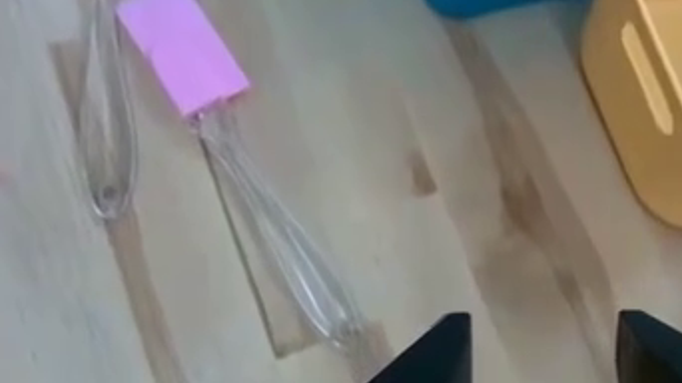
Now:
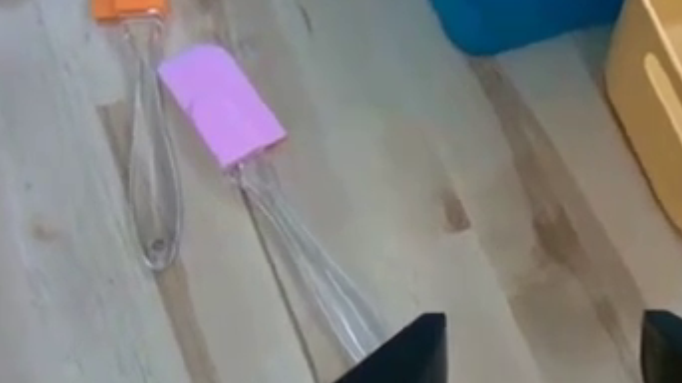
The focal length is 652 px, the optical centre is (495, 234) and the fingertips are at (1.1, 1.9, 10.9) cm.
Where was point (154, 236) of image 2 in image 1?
[106, 184]
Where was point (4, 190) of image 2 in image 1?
out of view
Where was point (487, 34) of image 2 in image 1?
out of view
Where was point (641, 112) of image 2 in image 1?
[614, 85]
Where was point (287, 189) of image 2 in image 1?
[249, 142]
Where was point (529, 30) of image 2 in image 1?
out of view
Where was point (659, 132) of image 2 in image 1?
[631, 105]
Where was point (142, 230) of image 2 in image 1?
[93, 177]
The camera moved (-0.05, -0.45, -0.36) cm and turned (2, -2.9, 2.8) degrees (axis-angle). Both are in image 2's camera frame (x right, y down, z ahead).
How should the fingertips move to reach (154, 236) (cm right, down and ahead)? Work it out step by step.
Same point in image 1: (106, 184)
Lens distortion: small, but the point shifts too little to triangulate reliably
Estimated depth ≈ 26.9 cm
Right of the camera = (x - centre x) · depth / focal length = (154 - 495) · 26.9 / 652 = -14.1 cm
Down from the camera = (y - centre y) · depth / focal length = (236 - 234) · 26.9 / 652 = 0.1 cm
Offset = (right, down, depth) - fingertips = (-14.1, 0.1, 26.9) - (1.1, 1.9, 10.9) = (-15.2, -1.8, 16.0) cm
If I closed now, would that point be between the fingertips? no
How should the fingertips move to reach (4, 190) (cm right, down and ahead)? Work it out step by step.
Same point in image 1: out of view, so can't triangulate
Estimated depth ≈ 26.3 cm
Right of the camera ≈ -20.1 cm
Down from the camera ≈ -1.8 cm
Offset = (right, down, depth) - fingertips = (-20.1, -1.8, 26.3) - (1.1, 1.9, 10.9) = (-21.2, -3.7, 15.4) cm
If I closed now, would that point be between the fingertips? no
